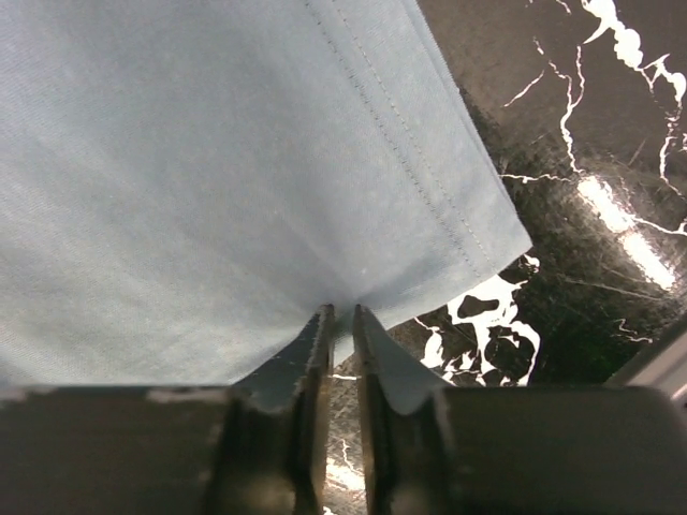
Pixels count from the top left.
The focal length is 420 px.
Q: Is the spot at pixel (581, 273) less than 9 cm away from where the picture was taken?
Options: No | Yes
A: No
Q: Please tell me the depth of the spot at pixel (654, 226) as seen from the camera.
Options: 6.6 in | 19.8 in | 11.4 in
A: 6.6 in
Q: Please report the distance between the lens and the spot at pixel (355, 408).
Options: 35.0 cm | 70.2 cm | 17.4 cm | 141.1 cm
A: 17.4 cm
